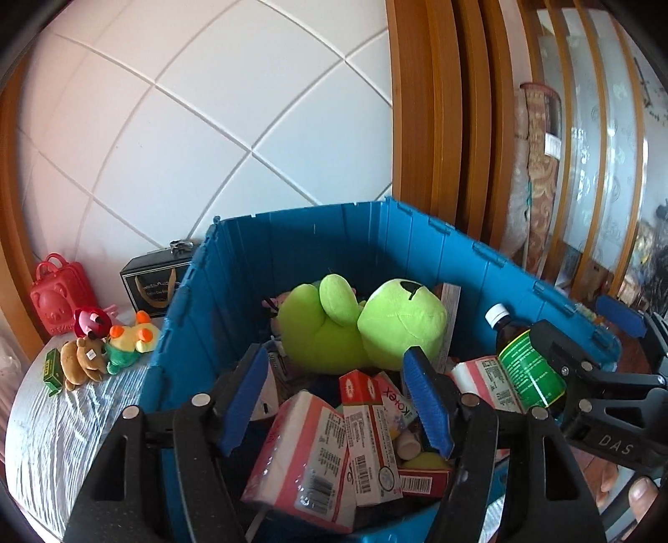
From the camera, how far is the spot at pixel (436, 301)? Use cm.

23.5 cm.

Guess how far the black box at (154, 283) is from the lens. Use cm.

60.7 cm.

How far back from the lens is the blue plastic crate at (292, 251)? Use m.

0.556 m.

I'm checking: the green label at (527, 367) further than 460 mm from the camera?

Nope.

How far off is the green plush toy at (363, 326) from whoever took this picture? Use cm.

25.5 cm.

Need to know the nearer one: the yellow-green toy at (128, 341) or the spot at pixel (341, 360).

The spot at pixel (341, 360).

